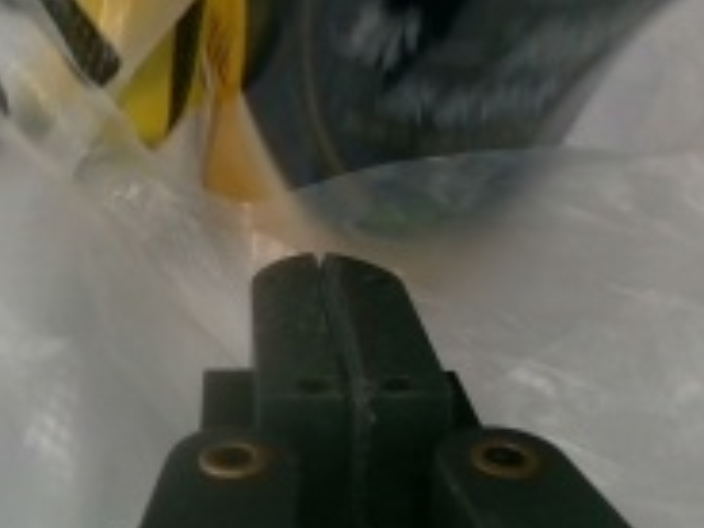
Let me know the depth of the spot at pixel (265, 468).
0.070 metres

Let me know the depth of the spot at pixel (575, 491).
0.070 metres

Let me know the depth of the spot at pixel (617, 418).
0.149 metres

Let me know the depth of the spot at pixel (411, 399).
0.079 metres

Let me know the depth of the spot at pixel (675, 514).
0.142 metres

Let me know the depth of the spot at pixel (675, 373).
0.152 metres

